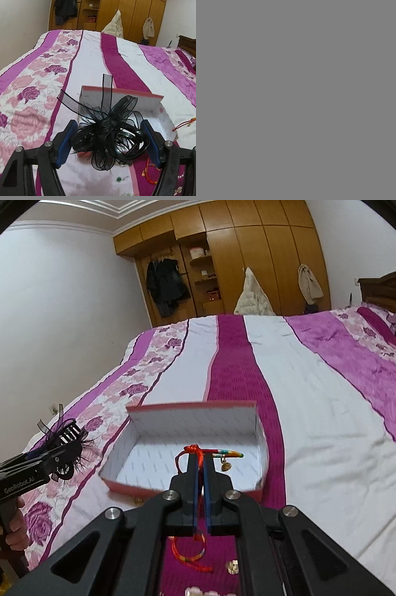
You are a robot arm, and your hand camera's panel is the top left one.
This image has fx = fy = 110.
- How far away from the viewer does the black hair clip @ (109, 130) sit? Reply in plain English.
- 8.9 cm, roughly.
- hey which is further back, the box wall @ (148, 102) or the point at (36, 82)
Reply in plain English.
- I think the point at (36, 82).
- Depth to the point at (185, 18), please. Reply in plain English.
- Maybe 115.8 cm.
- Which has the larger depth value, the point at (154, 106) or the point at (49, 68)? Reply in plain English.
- The point at (49, 68) is further.
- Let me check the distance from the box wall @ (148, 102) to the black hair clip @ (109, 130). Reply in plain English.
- Around 29.5 cm.
